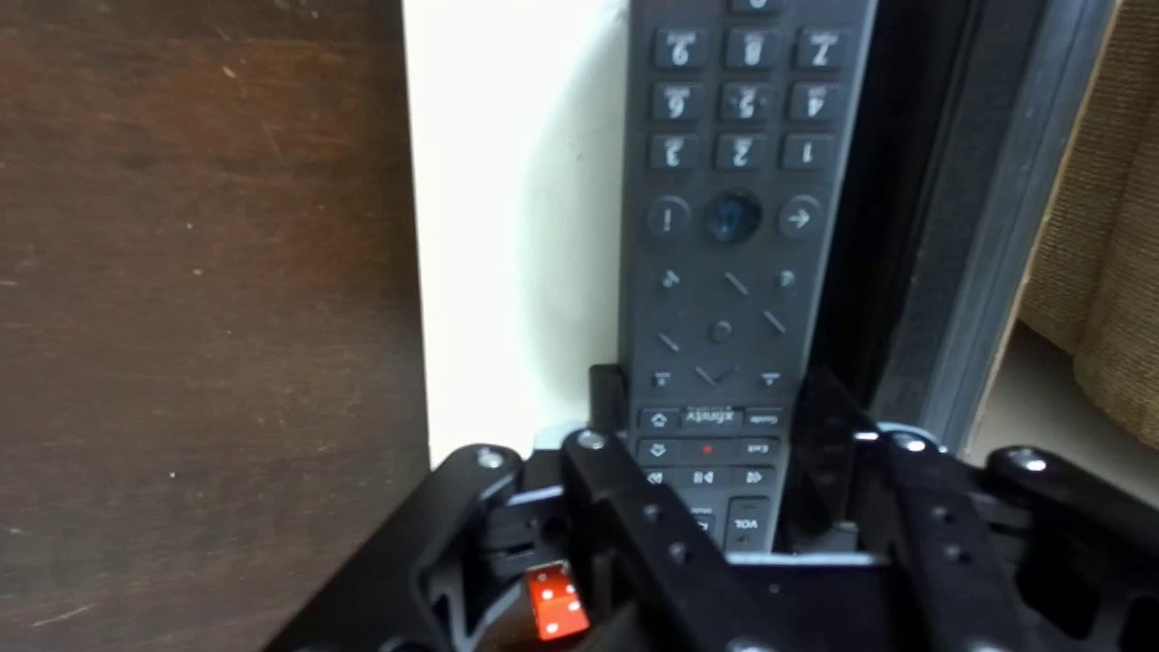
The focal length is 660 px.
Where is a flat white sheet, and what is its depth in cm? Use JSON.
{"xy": [490, 271], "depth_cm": 15.8}
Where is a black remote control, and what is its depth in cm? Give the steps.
Location: (732, 227)
Endpoints: (621, 267), (821, 276)
Size in the image = sqrt((821 - 621)^2 + (276 - 267)^2) = 200 px
True size: about 4.4 cm
Distance from the camera = focal length * true size / size in the image = 660 * 4.4 / 200 = 14.5 cm
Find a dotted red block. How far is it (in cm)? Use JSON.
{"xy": [556, 605], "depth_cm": 19.5}
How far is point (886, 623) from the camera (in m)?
0.08
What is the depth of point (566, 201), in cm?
15.6
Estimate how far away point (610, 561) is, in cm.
9.9
